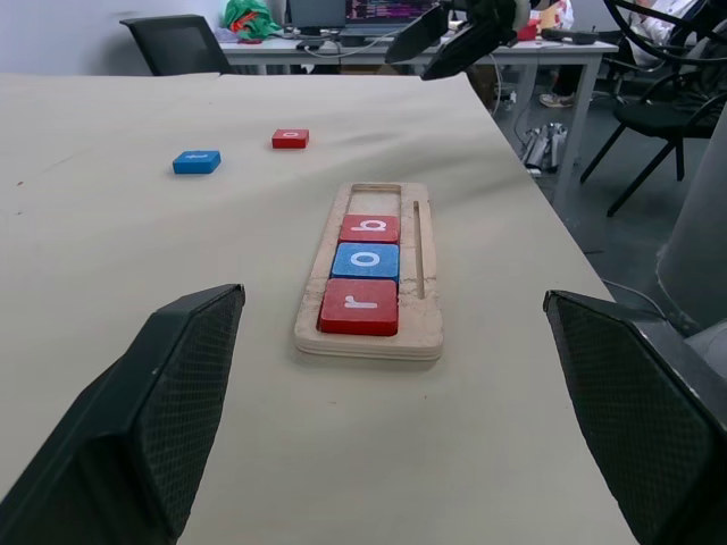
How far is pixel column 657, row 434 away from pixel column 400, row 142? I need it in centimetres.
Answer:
40.9
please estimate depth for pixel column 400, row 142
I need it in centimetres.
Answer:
44.3
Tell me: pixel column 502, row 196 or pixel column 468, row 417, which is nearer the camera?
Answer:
pixel column 468, row 417
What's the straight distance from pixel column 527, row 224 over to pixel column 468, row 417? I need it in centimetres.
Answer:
17.7
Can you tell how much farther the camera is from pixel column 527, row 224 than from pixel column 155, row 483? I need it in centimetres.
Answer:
23.8
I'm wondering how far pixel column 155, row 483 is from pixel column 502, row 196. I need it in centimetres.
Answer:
32.0
